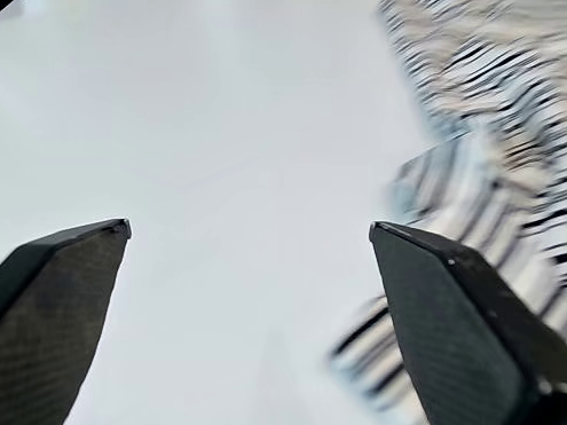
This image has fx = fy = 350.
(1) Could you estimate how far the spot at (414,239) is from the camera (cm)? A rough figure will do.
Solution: 8 centimetres
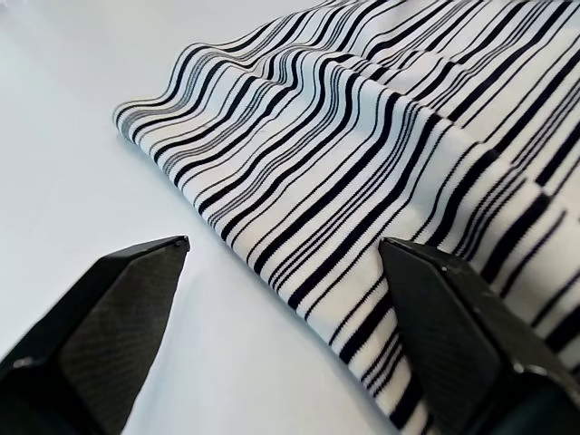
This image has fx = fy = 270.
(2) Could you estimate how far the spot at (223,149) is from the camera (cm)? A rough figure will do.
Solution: 14 centimetres
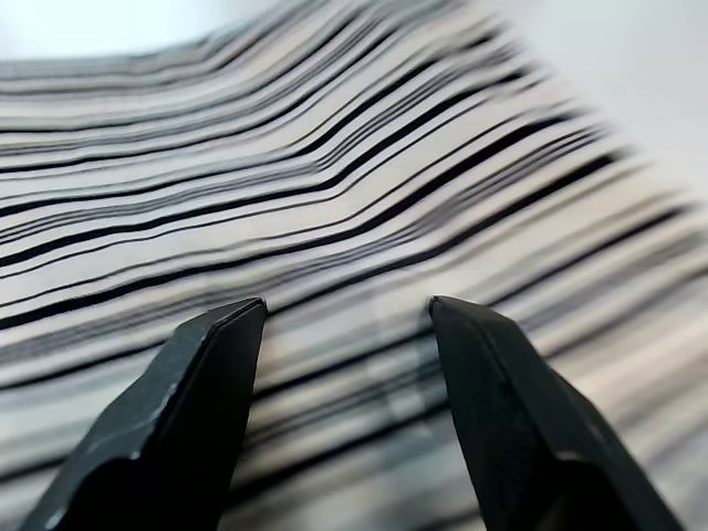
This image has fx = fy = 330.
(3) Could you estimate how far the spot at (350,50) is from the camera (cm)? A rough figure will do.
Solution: 15 centimetres
